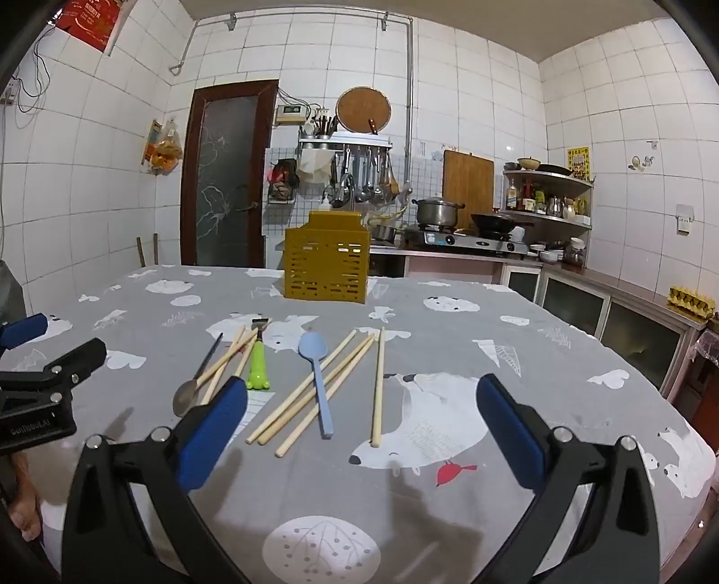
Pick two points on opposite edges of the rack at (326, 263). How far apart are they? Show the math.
Physical span: about 15.6 cm
Opposite edges: (283, 253), (369, 258)
Apparent span = sqrt((369 - 283)^2 + (258 - 253)^2) = 86 px
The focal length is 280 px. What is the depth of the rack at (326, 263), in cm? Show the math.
Depth = focal length * physical span / apparent span = 280 * 15.6 / 86 = 50.8 cm
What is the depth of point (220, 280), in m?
0.581
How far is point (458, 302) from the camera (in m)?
0.534
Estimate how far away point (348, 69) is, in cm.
146.4
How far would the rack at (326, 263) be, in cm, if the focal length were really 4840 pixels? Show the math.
Depth = focal length * physical span / apparent span = 4840 * 15.6 / 86 = 878.0 cm
